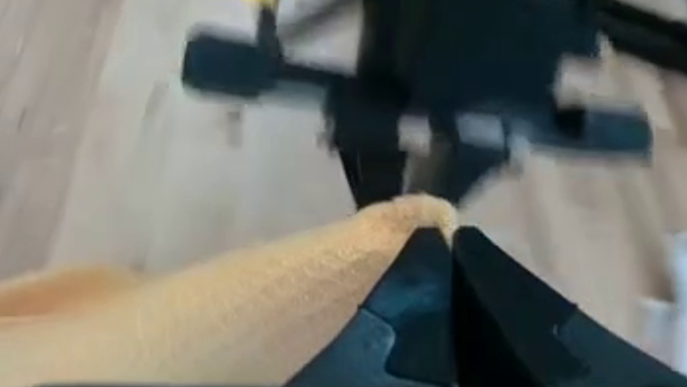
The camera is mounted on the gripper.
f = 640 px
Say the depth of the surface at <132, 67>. Approximately 406 mm
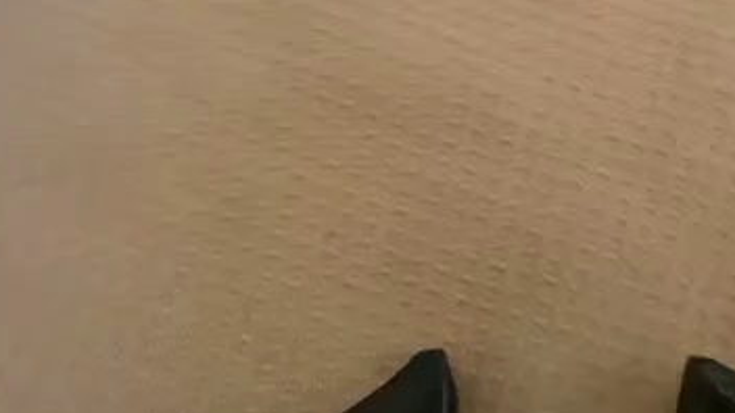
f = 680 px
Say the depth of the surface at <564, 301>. Approximately 109 mm
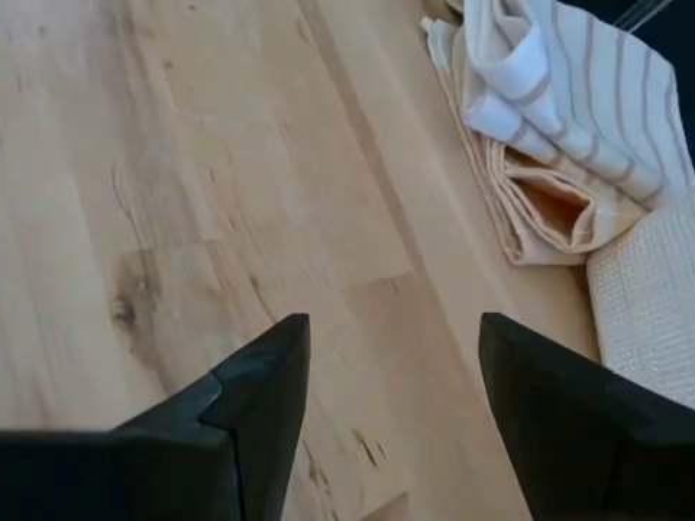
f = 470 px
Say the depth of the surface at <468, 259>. Approximately 245 mm
